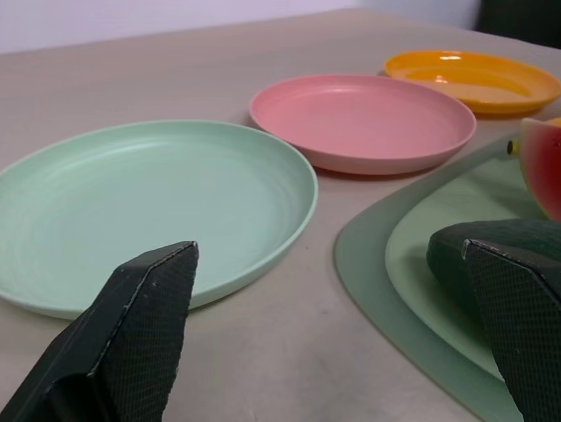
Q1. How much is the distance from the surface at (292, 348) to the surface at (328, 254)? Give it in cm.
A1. Around 6.5 centimetres, point to point.

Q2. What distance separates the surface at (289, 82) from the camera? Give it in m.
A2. 0.406 metres.

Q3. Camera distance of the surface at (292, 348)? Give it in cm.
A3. I'd estimate 17.3 centimetres.

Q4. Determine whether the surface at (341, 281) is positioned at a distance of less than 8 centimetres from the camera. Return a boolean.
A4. false

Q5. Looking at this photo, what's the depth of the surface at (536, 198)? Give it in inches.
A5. Roughly 8.3 inches from the viewpoint.

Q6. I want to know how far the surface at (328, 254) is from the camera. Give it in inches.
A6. 8.8 inches.

